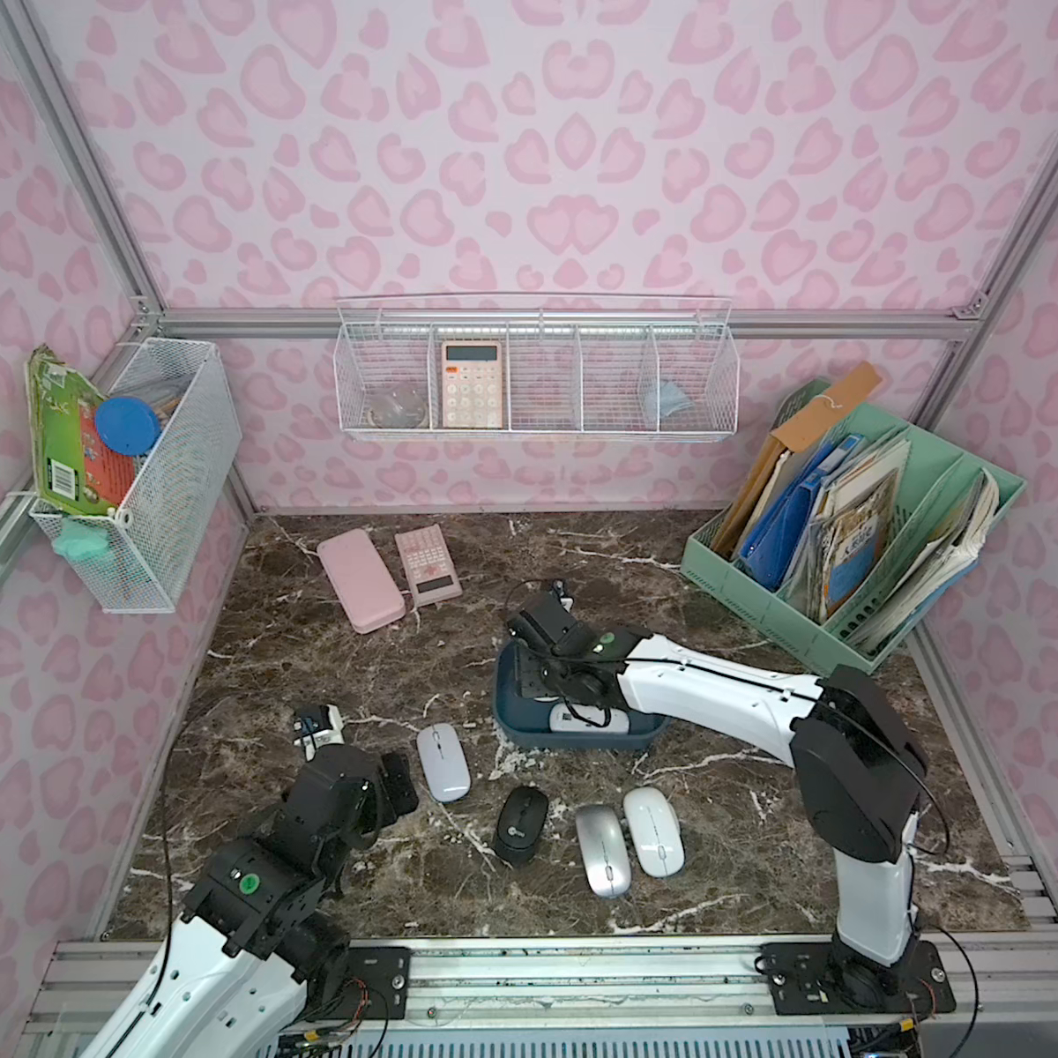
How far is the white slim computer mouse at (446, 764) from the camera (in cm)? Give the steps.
Edges: (436, 724), (455, 804)
Physical span ≈ 11.0 cm
Span in pixels = √((455 − 436)² + (804 − 724)²) = 82 px
Focal length ≈ 660 px
Depth = focal length × physical span / span in pixels = 660 × 11.0 / 82 = 88.5 cm
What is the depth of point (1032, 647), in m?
0.911
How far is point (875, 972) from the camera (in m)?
0.640
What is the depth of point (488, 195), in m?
0.864
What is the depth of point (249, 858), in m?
0.543
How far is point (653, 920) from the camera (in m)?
0.793
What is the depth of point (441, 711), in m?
0.974
